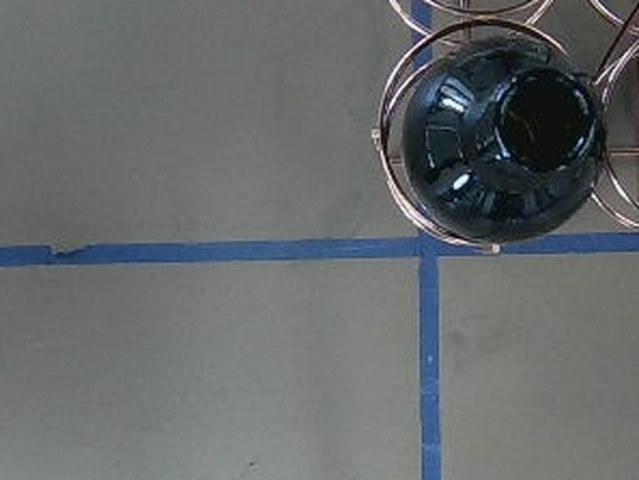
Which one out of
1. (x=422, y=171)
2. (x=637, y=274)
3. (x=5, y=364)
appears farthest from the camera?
(x=5, y=364)

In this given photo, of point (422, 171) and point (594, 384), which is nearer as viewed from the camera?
point (422, 171)

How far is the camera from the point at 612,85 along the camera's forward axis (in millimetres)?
481

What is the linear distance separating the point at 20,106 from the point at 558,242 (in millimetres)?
278

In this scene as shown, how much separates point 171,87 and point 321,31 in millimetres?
80

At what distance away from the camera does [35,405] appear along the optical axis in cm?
52.6

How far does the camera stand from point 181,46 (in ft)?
1.696

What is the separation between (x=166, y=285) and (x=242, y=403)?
71 mm

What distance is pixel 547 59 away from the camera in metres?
0.343

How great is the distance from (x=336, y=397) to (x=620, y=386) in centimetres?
14.7

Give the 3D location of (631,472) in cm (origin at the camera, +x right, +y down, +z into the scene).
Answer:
(16.1, 12.0, 49.4)

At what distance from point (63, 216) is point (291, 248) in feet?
0.380

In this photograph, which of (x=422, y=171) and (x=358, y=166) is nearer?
(x=422, y=171)

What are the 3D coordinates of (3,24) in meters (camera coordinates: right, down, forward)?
(-0.155, -0.105, 0.526)

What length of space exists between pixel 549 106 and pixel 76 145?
0.329 metres

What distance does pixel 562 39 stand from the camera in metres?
0.499

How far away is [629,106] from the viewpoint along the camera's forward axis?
49.3 centimetres

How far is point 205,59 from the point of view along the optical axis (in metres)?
0.516

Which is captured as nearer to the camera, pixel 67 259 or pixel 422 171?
pixel 422 171

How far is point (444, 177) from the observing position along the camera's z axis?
33.5 cm

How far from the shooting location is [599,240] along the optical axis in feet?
1.624

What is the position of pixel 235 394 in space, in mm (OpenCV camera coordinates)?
(-43, 80, 515)

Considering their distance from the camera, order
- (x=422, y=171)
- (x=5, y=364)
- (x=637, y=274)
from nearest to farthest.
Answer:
1. (x=422, y=171)
2. (x=637, y=274)
3. (x=5, y=364)
